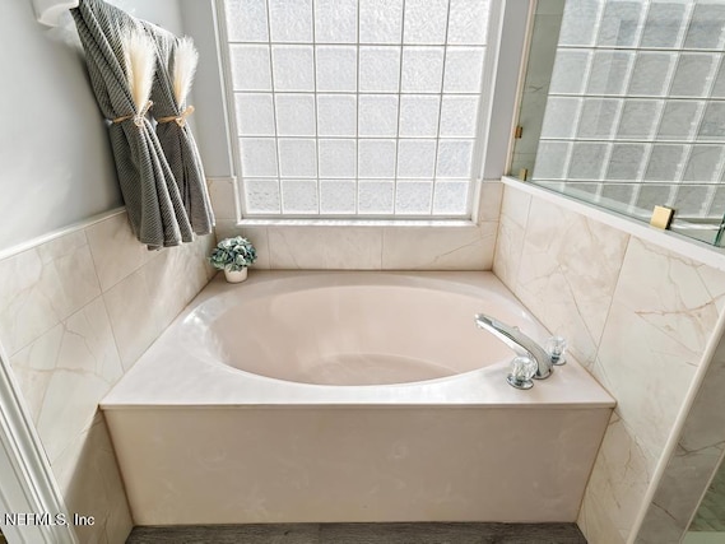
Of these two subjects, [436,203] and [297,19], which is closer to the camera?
[297,19]

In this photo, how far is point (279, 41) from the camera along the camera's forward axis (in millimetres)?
1602

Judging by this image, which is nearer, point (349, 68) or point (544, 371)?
point (544, 371)

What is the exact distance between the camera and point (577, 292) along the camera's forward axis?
123cm

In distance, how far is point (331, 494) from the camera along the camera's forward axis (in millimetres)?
1150

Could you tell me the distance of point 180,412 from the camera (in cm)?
102

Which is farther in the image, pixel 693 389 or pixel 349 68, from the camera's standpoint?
pixel 349 68

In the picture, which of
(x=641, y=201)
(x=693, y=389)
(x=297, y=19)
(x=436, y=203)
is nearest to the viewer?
(x=693, y=389)

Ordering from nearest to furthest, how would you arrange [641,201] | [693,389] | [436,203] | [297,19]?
[693,389] → [641,201] → [297,19] → [436,203]

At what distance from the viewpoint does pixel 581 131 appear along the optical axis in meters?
1.41

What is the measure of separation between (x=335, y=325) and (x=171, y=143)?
1068 mm

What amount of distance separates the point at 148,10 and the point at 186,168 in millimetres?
550

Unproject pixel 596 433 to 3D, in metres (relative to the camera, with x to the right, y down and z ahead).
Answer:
(0.69, 0.48, 1.09)

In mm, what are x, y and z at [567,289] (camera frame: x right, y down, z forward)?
(717, 63, 1291)

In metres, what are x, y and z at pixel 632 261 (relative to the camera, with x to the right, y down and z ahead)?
(0.72, -0.03, 0.99)

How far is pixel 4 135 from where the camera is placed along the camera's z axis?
0.74 meters

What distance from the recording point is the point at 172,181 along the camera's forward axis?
1142 millimetres

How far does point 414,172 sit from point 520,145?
492 mm

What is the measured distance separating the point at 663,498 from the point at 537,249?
0.87 metres

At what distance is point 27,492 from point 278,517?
677 mm

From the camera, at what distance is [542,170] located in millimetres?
1558

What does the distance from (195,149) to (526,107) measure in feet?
4.57

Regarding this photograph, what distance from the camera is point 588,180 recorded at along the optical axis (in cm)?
128
